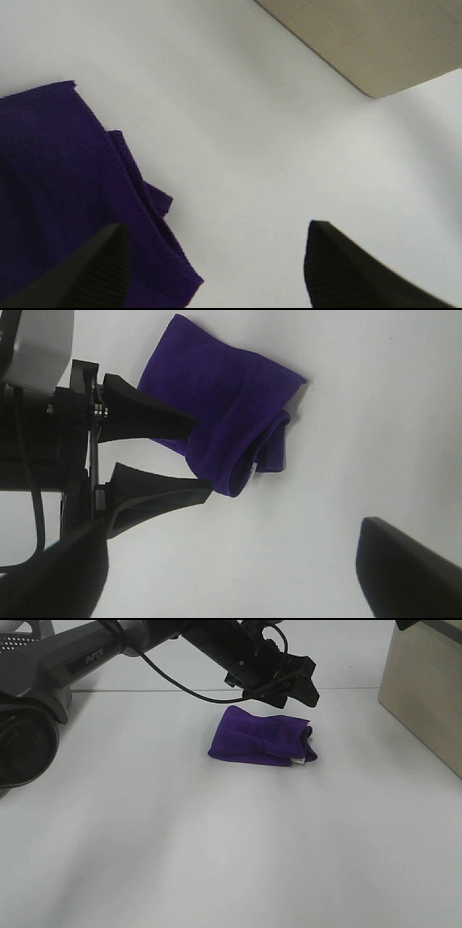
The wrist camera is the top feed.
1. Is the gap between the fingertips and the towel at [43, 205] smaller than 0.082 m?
no
